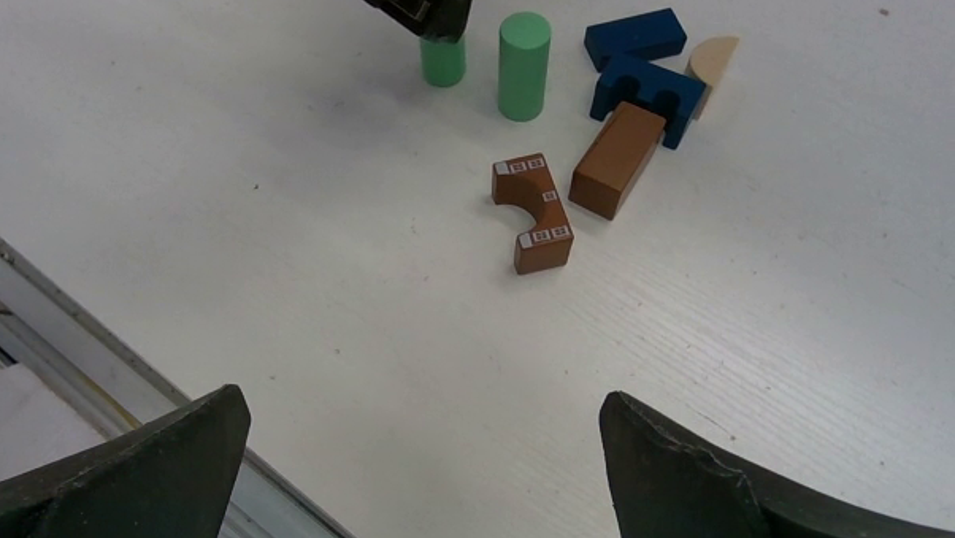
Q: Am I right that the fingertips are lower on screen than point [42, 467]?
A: no
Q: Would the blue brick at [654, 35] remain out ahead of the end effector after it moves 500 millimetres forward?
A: no
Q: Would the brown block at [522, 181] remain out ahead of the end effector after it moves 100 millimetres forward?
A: yes
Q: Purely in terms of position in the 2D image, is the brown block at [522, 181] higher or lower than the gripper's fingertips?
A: higher
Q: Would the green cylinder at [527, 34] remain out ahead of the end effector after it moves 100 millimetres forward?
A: yes
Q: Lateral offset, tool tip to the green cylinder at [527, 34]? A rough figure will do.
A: right 49 millimetres
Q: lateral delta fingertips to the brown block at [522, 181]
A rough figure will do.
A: right 47 millimetres
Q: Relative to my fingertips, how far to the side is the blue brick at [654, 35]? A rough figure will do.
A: right 139 millimetres
